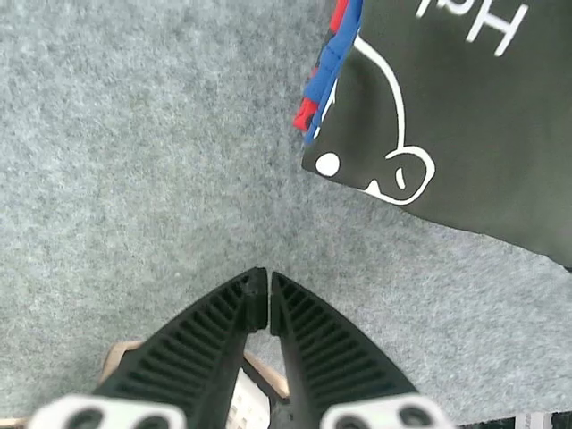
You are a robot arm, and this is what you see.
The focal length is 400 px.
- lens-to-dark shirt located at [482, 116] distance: 16.6cm
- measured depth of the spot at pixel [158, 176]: 22.4cm
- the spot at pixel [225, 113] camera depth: 21.4cm
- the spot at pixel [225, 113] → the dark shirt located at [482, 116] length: 12.4cm
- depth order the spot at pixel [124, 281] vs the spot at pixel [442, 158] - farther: the spot at pixel [124, 281]
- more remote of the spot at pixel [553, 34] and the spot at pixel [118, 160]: the spot at pixel [118, 160]
